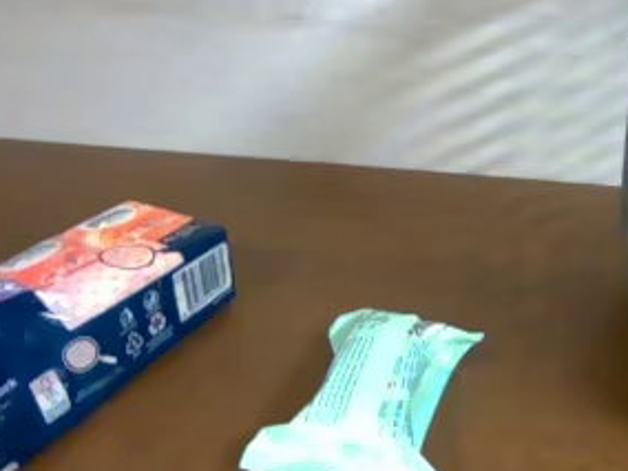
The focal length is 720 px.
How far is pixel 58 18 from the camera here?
0.623 m

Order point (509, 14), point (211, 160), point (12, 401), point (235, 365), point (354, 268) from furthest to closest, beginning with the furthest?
1. point (211, 160)
2. point (509, 14)
3. point (354, 268)
4. point (235, 365)
5. point (12, 401)

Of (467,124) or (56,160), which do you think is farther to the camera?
(56,160)

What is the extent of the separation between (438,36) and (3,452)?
16.07 inches

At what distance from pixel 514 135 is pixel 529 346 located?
23.9 centimetres

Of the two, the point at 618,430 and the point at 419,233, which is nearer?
the point at 618,430

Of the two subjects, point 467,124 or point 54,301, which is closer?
point 54,301

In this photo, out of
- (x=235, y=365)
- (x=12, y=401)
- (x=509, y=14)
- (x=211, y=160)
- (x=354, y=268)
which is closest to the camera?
(x=12, y=401)

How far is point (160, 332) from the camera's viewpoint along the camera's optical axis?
0.391m

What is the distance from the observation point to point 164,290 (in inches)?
15.22

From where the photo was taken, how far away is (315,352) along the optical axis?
400mm

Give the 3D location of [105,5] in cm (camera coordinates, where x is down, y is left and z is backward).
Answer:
(-18.0, 16.0, -60.9)

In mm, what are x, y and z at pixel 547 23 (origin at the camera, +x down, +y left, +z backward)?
(-161, -177, -532)

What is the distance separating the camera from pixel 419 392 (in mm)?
326

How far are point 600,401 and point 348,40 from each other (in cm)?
34.8

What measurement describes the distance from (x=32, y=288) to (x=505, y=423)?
0.234m

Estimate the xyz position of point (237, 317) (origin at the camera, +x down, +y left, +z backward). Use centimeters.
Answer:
(4.8, 4.3, -43.1)

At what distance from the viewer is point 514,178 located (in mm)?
597

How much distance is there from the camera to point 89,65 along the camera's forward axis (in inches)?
25.09

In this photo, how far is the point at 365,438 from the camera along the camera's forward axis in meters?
0.297

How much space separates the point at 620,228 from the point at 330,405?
0.313 m

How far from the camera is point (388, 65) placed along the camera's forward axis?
57.7 cm

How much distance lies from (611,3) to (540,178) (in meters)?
0.148
